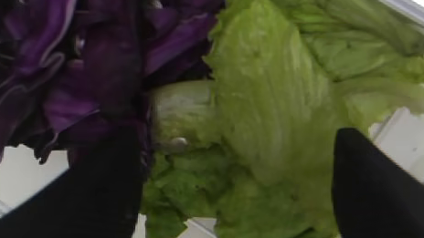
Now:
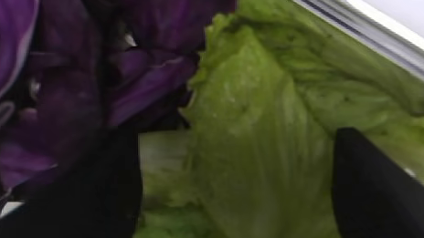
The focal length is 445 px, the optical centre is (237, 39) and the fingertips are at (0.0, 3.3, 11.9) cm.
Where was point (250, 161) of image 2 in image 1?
[267, 98]
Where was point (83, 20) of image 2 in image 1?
out of view
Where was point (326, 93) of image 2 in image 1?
[331, 42]
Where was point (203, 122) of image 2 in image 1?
[222, 67]
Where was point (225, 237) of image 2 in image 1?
[245, 169]
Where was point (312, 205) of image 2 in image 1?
[320, 135]
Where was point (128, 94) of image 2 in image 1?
[162, 44]
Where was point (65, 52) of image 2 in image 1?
[106, 10]
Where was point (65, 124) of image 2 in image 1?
[108, 71]
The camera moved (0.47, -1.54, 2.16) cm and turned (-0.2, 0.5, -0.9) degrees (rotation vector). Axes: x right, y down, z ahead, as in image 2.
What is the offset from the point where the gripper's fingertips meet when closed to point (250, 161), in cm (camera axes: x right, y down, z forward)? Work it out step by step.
Match in image 1: (267, 98)
Lens distortion: small
Without the rotation = (267, 98) rotated by (0.2, -0.5, 0.9) degrees = (262, 97)
Disparity in y = 97 − 161 = -64 px
Pixels from centre = 97 − 39 = 58 px
Depth = (focal length × move down − pixels from centre × move ahead) / disparity = (445 × (-1.54) − 58 × 2.16) / (-64) = (-685.3 − 125.28) / (-64) = -810.58 / (-64) = 12.7 cm
Right of the camera = (x − centre x) × depth / focal length = (250 − 237) × 12.7 / 445 = 0.4 cm
Down from the camera = (y − centre y) × depth / focal length = (161 − 39) × 12.7 / 445 = 3.5 cm
Offset = (right, down, depth) − fingertips = (0.4, 3.5, 12.7) − (0.0, 3.3, 11.9) = (0.4, 0.2, 0.8) cm
Would closing now pinch that exact spot? maybe
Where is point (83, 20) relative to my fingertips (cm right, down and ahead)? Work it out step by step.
Match in image 1: out of view, so can't triangulate
Depth ≈ 13.6 cm
Right of the camera = (x − centre x) × depth / focal length = (83 − 237) × 13.6 / 445 = -4.7 cm
Down from the camera = (y − centre y) × depth / focal length = (20 − 39) × 13.6 / 445 = -0.6 cm
Offset = (right, down, depth) − fingertips = (-4.7, -0.6, 13.6) − (0.0, 3.3, 11.9) = (-4.7, -3.9, 1.7) cm
Would closing now pinch that exact spot? no
